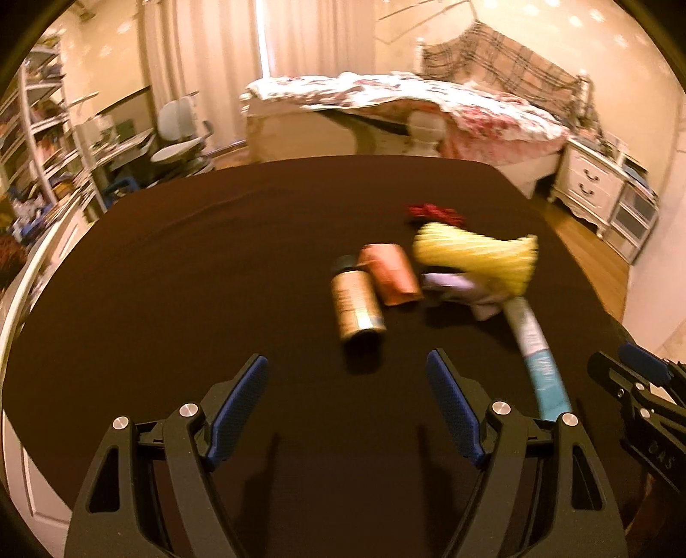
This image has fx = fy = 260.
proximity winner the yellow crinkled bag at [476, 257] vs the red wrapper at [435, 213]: The yellow crinkled bag
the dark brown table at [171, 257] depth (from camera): 23cm
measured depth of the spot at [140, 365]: 15cm
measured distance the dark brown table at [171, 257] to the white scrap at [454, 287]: 26cm
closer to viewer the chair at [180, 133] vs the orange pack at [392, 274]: The orange pack
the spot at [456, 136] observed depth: 57cm
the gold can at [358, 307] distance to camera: 15cm
